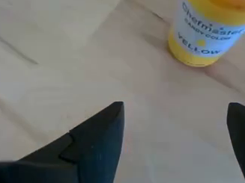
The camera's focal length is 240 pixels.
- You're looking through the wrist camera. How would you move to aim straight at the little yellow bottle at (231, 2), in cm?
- Needs 1.3 cm to the right and 4.9 cm up to point at the little yellow bottle at (231, 2).
